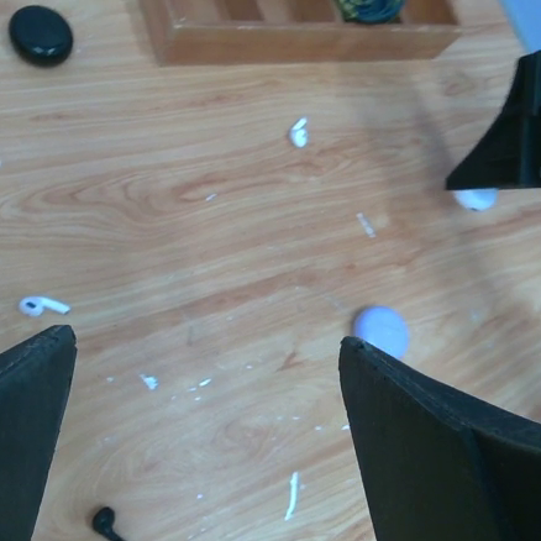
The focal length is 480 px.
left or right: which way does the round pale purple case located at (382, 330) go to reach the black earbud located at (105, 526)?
left
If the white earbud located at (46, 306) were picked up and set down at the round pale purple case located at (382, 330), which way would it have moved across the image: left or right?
right
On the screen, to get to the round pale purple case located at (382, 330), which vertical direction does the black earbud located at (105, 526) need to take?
up
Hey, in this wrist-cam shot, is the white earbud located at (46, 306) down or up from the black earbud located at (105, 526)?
up
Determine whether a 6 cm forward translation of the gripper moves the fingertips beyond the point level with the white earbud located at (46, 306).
no
